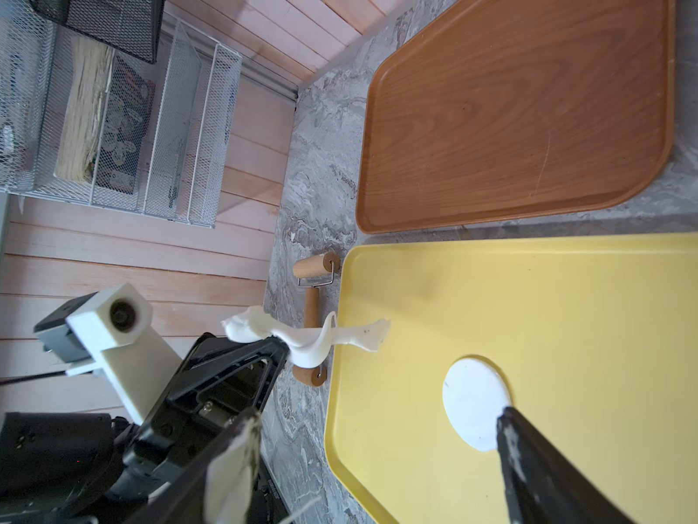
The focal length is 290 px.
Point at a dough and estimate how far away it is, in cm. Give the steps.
Location: (475, 394)
Edges: (462, 438), (486, 363)
Span in the image = √((486 - 462)² + (438 - 363)²) = 79 px
Actual span ≈ 6.6 cm
Distance = focal length · actual span / span in the image = 290 · 6.6 / 79 = 24.2 cm
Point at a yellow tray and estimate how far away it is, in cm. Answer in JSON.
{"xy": [649, 339], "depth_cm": 17.0}
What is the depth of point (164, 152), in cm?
57.1
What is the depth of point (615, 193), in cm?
18.8
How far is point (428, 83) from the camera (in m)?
0.34
